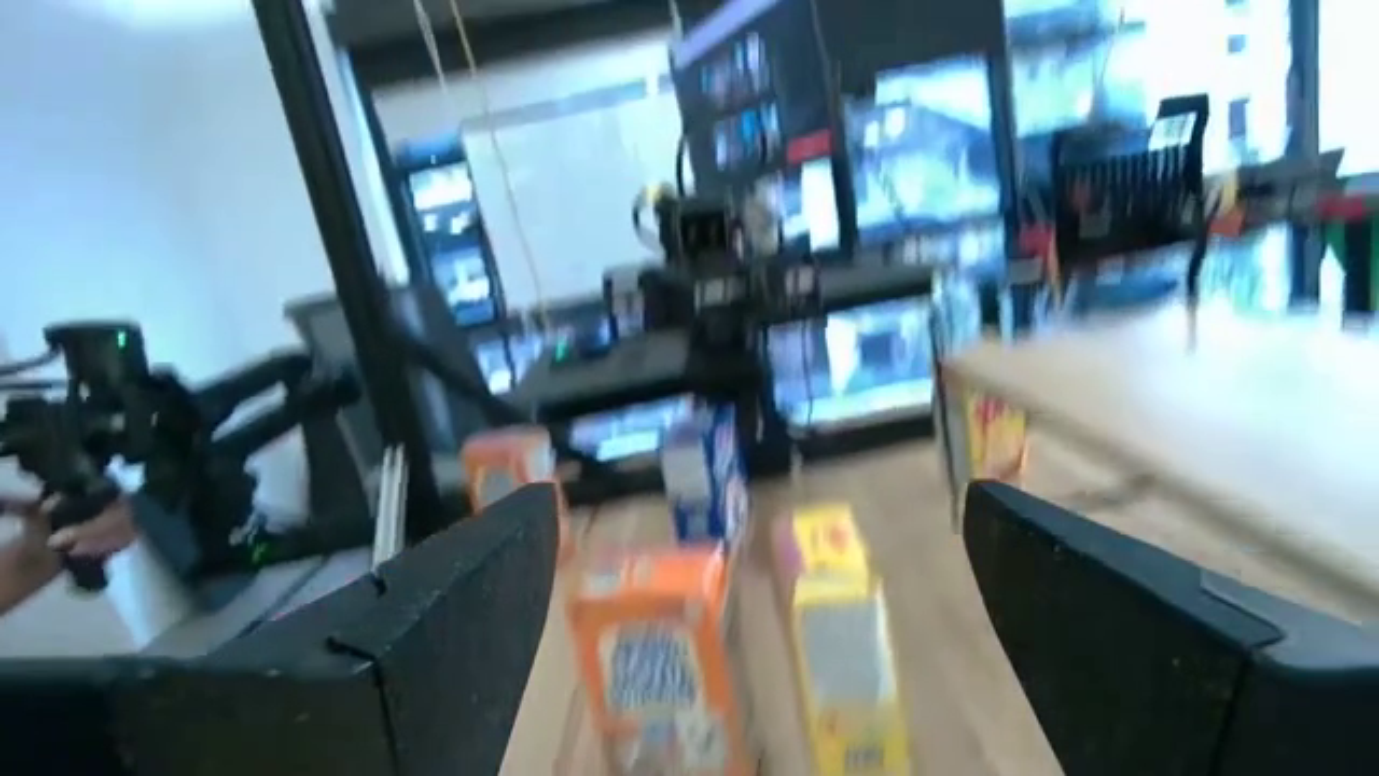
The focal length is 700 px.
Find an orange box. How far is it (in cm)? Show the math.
Pixel: (653, 617)
Edges: (581, 682), (736, 656)
Span in pixels = sqrt((736 - 581)^2 + (682 - 656)^2) = 157 px
Real span: about 7.9 cm
Depth = focal length * real span / span in pixels = 700 * 7.9 / 157 = 35.2 cm
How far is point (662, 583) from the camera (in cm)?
32.4
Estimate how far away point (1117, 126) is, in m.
2.262
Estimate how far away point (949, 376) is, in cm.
55.0
